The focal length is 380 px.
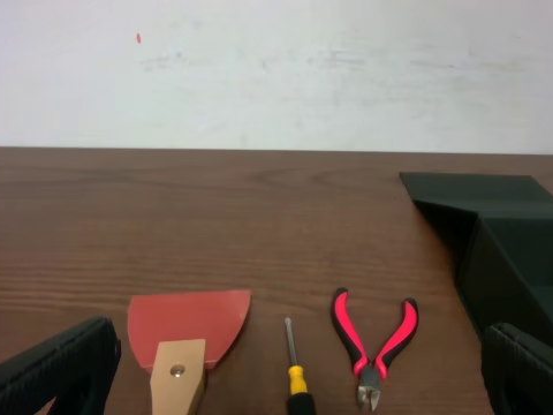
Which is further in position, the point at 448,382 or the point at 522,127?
the point at 522,127

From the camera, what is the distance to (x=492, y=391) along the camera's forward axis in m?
0.087

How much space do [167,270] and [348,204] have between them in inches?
9.19

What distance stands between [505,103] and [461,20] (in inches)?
6.26

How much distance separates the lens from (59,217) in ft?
1.519

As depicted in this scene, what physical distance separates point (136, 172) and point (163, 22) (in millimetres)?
235

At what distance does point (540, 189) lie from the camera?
0.503 m

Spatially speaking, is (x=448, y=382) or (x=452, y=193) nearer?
(x=448, y=382)

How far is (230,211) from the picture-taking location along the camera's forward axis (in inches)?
18.44

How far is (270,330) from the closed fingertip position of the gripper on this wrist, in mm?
223

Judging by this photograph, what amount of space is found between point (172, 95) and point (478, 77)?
0.506m

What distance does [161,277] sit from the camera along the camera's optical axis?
36.7 centimetres

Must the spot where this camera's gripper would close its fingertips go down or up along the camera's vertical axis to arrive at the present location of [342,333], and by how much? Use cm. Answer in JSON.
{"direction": "down", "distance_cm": 6.7}

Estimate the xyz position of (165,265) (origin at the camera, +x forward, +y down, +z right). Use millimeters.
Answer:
(381, 58, -110)

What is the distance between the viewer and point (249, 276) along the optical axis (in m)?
0.366

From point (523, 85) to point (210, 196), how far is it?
1.768 feet

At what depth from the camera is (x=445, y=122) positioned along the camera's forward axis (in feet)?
2.051

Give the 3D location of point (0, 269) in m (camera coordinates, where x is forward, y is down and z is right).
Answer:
(0.380, 0.060, -0.268)

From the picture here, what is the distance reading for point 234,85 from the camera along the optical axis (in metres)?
0.621

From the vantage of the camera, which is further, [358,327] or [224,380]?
[358,327]

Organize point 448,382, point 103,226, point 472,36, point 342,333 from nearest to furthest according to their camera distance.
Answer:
1. point 448,382
2. point 342,333
3. point 103,226
4. point 472,36

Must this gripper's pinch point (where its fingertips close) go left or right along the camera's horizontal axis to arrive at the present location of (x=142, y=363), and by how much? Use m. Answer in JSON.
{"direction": "left", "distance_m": 0.100}

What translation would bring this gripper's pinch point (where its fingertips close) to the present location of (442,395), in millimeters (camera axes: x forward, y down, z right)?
(159, 99, 111)

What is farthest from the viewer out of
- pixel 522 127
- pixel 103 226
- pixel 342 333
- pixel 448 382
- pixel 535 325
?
pixel 522 127

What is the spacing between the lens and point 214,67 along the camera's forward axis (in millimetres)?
610

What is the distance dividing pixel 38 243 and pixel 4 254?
0.101 feet

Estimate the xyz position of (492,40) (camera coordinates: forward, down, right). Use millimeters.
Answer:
(566, -264, 342)
